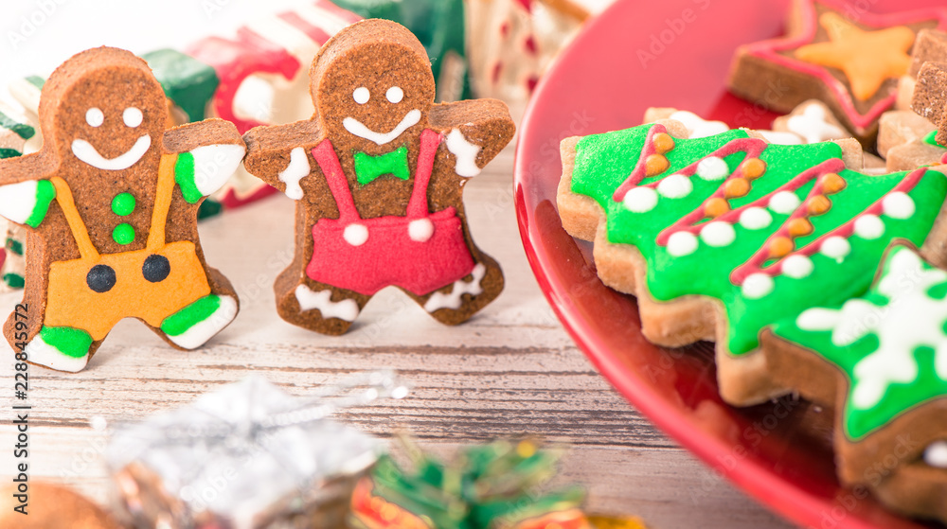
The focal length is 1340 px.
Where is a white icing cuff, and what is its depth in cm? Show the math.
Location: (207, 326)
Edges: (179, 346), (236, 304)
Apparent size = √((236 - 179)² + (346 - 304)²) = 71 px
Real size ≈ 1.8 cm
Distance from the camera = focal length · real size / apparent size = 1340 · 1.8 / 71 = 34.0 cm
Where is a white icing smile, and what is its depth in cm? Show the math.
Location: (115, 162)
Edges: (73, 153), (147, 151)
Apparent size = √((147 - 73)² + (153 - 151)²) = 74 px
Real size ≈ 1.7 cm
Distance from the camera = focal length · real size / apparent size = 1340 · 1.7 / 74 = 30.8 cm
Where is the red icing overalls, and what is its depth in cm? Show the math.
Location: (387, 238)
Edges: (315, 224), (469, 249)
Apparent size = √((469 - 315)² + (249 - 224)²) = 156 px
Real size ≈ 3.9 cm
Distance from the camera = focal length · real size / apparent size = 1340 · 3.9 / 156 = 33.5 cm
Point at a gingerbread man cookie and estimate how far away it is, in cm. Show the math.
Location: (381, 185)
Edges: (352, 321), (378, 20)
Apparent size = √((378 - 352)² + (321 - 20)²) = 302 px
Real size ≈ 7.4 cm
Distance from the camera = focal length · real size / apparent size = 1340 · 7.4 / 302 = 32.8 cm
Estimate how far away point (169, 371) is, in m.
0.335
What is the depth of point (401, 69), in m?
0.312
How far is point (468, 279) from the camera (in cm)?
34.7
